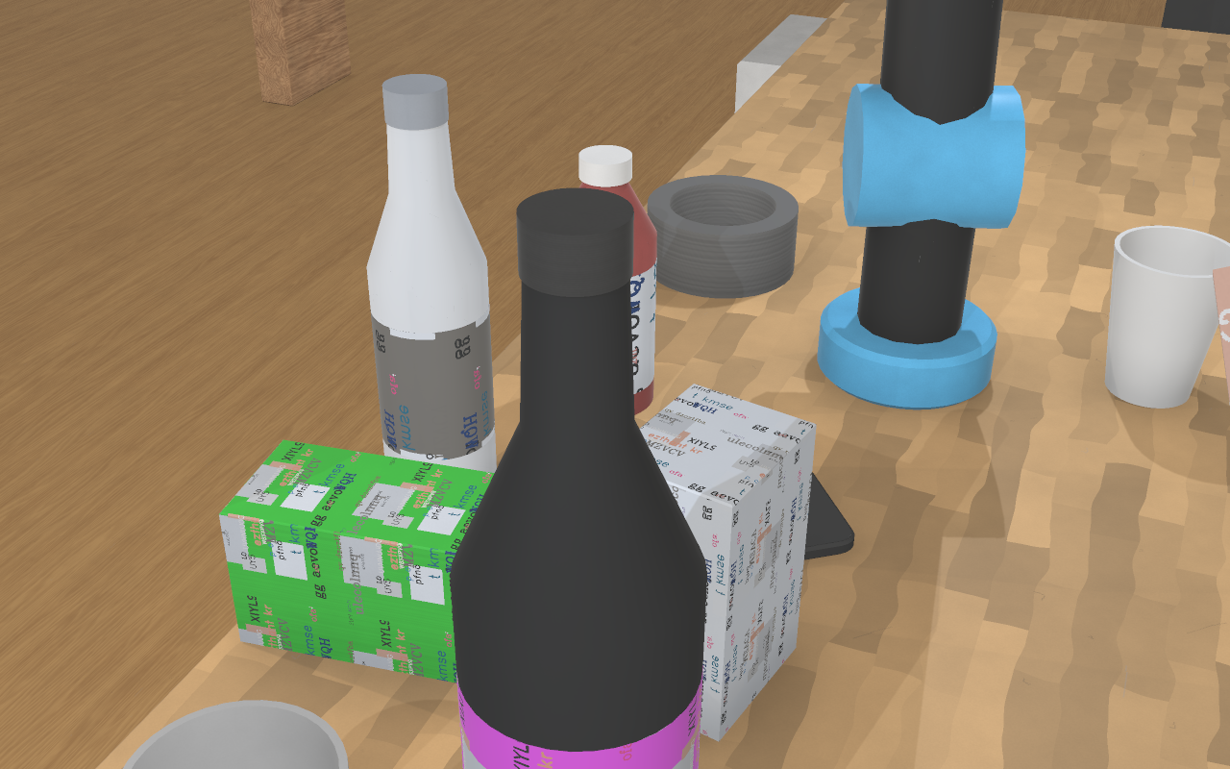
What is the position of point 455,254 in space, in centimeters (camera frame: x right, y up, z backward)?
(-7.7, 6.3, -68.0)

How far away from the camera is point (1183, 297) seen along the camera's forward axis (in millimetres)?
804

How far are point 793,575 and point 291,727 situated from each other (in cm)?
23.6

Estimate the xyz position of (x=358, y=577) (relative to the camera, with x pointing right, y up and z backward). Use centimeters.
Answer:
(-11.4, -8.6, -62.4)

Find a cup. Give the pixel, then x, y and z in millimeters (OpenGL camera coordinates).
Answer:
[1161,312], at (317, 41, -814)

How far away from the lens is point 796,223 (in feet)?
3.23

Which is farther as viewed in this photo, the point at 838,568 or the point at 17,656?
the point at 17,656

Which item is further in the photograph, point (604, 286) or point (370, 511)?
point (370, 511)

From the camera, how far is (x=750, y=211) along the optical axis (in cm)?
103.1

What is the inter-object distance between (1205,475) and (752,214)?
37.7cm

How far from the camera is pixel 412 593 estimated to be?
620mm

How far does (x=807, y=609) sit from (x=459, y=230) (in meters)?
0.25

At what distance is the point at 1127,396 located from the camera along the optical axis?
85.6 cm

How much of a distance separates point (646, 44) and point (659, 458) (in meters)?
3.62

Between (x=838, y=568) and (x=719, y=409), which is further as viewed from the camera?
(x=838, y=568)

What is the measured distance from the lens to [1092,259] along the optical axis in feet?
3.39

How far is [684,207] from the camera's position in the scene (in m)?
1.03

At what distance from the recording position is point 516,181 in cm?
316.5
